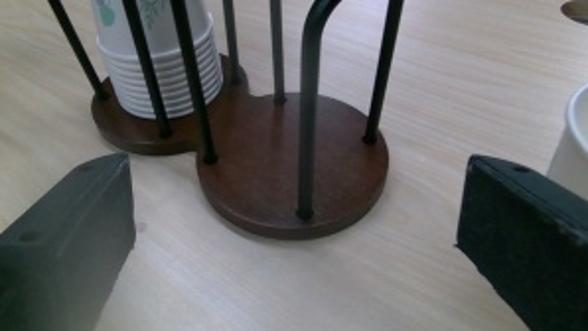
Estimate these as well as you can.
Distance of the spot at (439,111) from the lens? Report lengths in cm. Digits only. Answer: 28.2
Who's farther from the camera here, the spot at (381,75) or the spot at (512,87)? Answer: spot at (512,87)
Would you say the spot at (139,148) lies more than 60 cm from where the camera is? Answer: No
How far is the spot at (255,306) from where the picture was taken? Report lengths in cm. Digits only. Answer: 19.1
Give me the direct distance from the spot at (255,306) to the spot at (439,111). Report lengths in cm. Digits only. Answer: 17.2
